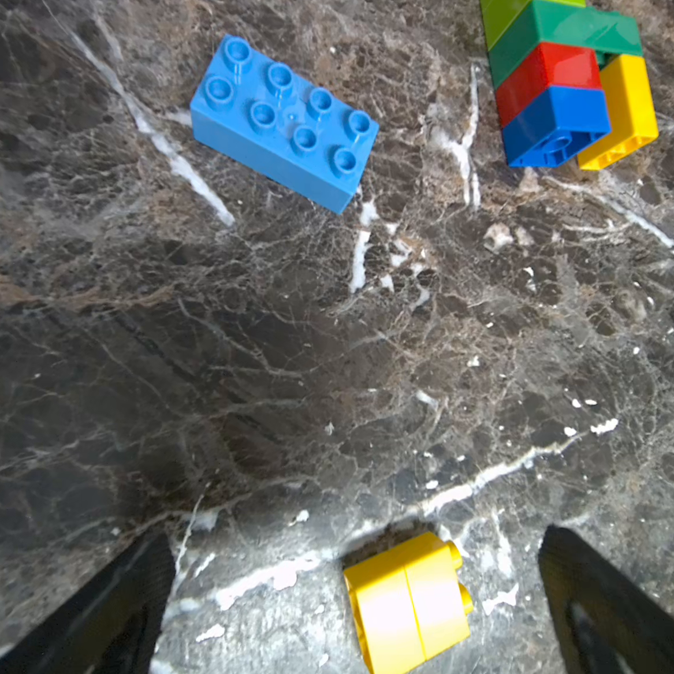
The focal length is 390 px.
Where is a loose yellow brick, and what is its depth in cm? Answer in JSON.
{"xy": [408, 605], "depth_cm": 13.8}
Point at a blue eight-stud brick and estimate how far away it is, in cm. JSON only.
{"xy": [282, 120], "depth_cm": 14.2}
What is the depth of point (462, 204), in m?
0.184
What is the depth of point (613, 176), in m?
0.217
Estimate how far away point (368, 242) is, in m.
0.168
